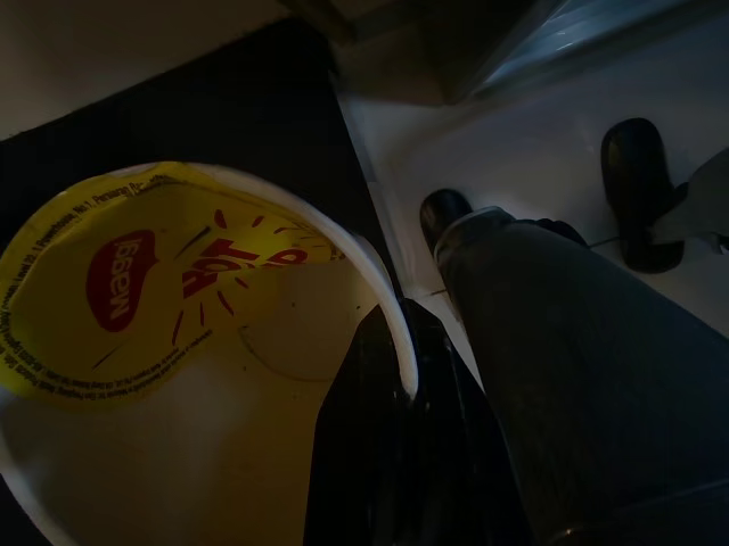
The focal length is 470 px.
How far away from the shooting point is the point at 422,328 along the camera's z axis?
0.262 feet

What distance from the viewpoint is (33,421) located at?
0.085 m

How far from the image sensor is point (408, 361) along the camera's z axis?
7.3cm

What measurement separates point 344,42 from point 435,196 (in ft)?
0.705

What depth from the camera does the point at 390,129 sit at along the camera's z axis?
0.593m

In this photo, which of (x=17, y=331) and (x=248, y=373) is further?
(x=248, y=373)

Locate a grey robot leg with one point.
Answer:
(570,374)

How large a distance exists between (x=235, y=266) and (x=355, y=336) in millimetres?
56

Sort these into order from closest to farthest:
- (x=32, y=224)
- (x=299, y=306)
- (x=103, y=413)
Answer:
(x=32, y=224) < (x=103, y=413) < (x=299, y=306)

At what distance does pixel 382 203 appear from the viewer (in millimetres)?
609

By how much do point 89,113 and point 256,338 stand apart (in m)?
0.641

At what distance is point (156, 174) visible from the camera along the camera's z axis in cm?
6.9

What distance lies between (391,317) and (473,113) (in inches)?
22.10

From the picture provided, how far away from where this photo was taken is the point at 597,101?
570 mm

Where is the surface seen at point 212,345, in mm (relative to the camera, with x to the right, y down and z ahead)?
(-46, 23, 138)

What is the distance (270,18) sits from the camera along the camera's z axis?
1.806 feet

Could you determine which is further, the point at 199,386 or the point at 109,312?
the point at 199,386

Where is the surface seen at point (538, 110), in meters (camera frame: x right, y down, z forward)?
(0.211, -0.196, 0.576)
